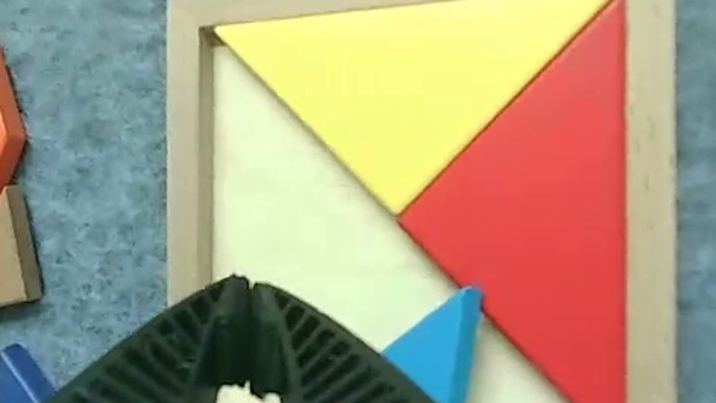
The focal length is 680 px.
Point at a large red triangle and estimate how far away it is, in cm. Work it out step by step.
Location: (542, 214)
Opposite edges: (401, 223), (624, 223)
Apparent size = 624 - 401 = 223 px
True size ≈ 4.8 cm
Depth = focal length * true size / apparent size = 680 * 4.8 / 223 = 14.6 cm
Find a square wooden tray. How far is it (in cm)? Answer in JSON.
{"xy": [190, 184], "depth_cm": 18.4}
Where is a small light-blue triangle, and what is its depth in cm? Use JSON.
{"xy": [436, 349], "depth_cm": 15.5}
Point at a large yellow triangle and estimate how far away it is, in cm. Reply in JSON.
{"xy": [414, 93], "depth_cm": 16.2}
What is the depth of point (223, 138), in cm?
18.6
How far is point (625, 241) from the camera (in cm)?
14.6
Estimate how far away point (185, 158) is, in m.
0.184
